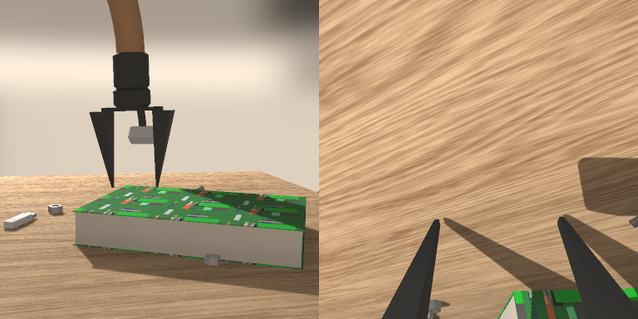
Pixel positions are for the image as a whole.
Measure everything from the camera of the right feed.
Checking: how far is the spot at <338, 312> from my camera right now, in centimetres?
Roughly 22.9 centimetres.
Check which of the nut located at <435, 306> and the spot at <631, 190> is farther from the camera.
The nut located at <435, 306>.
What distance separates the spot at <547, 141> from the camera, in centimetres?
Roughly 8.6 centimetres.
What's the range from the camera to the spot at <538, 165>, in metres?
Roughly 0.095 metres.
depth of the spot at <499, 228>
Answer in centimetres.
Roughly 13.0 centimetres.
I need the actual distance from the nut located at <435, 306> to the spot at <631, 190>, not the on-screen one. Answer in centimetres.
Roughly 22.4 centimetres.
